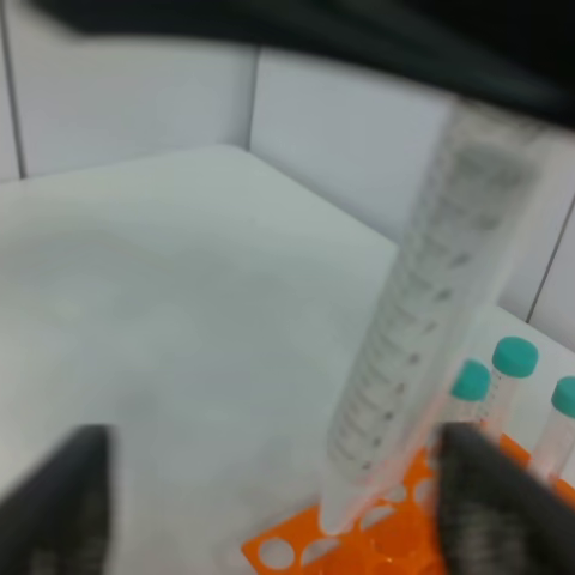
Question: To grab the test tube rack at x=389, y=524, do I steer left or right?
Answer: right

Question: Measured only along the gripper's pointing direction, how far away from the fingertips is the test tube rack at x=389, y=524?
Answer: 19.9 centimetres

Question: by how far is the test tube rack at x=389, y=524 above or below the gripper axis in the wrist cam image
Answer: 18.3 centimetres down

